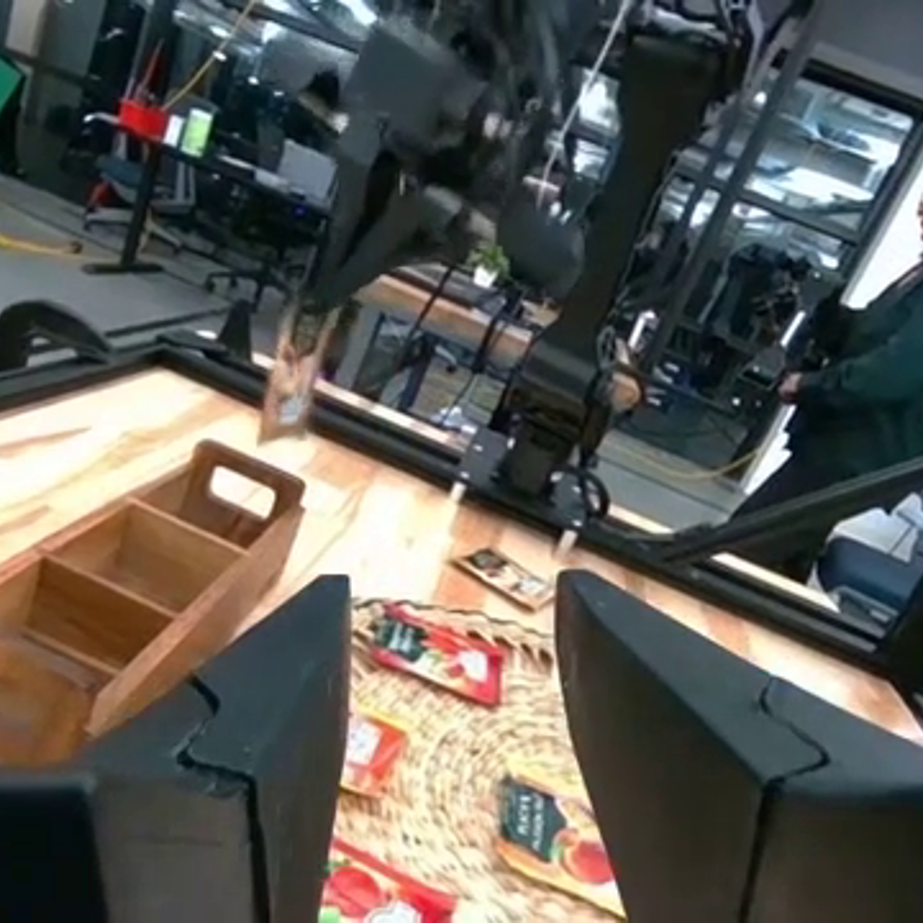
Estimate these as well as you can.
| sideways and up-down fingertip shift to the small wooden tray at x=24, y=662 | left by 12.4 cm, then down by 9.1 cm |
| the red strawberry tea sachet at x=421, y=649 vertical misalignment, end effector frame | down by 20.1 cm |
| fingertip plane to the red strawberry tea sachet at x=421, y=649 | 31.2 cm |
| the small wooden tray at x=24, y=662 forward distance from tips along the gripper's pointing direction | 12.9 cm |
